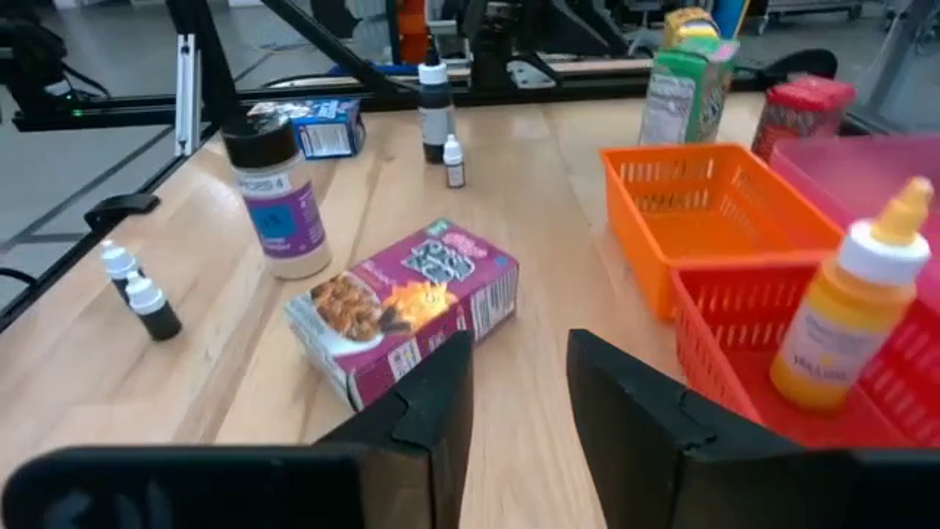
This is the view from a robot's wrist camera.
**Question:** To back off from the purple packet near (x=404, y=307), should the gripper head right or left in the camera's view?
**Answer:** Right

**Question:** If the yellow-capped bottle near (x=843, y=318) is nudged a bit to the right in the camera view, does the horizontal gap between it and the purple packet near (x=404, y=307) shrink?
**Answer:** No

